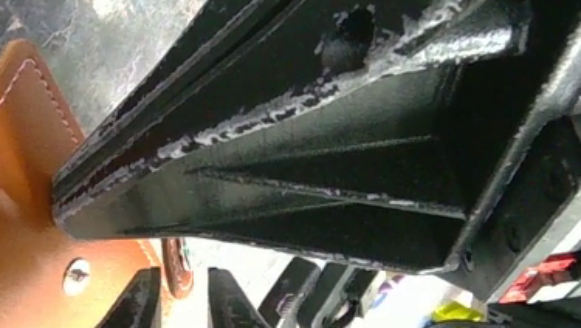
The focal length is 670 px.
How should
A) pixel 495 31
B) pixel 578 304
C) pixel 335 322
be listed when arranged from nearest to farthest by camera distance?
1. pixel 495 31
2. pixel 578 304
3. pixel 335 322

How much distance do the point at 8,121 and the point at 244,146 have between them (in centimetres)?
4.5

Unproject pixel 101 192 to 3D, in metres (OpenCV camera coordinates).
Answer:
(-0.035, 0.005, 0.122)

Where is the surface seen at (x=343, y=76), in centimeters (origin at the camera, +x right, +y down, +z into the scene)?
(0.6, -1.1, 8.8)

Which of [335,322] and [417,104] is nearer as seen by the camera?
[417,104]

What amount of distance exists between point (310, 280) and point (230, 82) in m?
0.243

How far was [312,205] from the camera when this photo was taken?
138 millimetres

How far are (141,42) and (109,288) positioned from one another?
0.203 ft

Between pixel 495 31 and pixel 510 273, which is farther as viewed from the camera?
pixel 510 273

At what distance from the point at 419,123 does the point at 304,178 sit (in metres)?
0.022

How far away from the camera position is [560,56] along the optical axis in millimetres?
83

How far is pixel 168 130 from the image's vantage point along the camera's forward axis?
0.364 ft

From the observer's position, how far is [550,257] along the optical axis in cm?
11.7

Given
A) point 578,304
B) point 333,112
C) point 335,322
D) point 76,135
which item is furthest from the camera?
point 335,322

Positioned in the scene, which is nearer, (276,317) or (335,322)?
(276,317)

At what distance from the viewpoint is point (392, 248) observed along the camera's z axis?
0.443ft

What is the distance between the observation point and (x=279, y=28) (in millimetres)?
98

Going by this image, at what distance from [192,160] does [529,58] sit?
5.5 cm

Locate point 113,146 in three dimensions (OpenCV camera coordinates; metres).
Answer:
(-0.033, -0.003, 0.121)

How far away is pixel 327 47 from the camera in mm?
91

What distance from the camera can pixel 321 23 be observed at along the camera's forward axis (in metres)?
0.092

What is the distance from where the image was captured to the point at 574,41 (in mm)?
80
